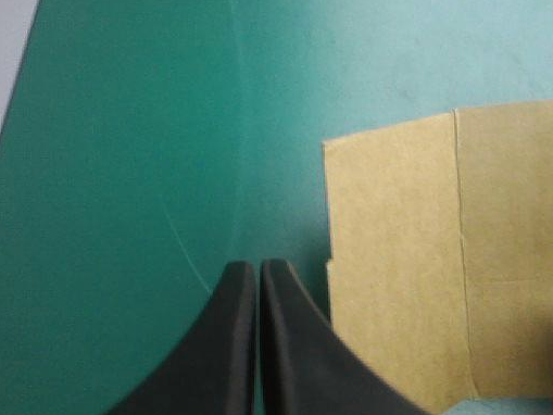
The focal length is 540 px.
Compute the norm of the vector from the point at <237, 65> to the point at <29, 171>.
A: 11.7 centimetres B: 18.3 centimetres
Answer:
B: 18.3 centimetres
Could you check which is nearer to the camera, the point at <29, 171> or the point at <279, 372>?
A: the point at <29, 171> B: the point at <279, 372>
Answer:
B: the point at <279, 372>
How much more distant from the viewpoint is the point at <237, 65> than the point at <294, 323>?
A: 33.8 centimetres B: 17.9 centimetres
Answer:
A: 33.8 centimetres
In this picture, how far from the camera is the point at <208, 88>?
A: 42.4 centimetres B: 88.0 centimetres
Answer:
A: 42.4 centimetres
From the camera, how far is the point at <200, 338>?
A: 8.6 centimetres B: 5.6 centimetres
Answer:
A: 8.6 centimetres
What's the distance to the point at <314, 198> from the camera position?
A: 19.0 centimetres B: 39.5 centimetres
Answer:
B: 39.5 centimetres
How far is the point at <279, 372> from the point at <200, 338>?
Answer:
1.5 centimetres
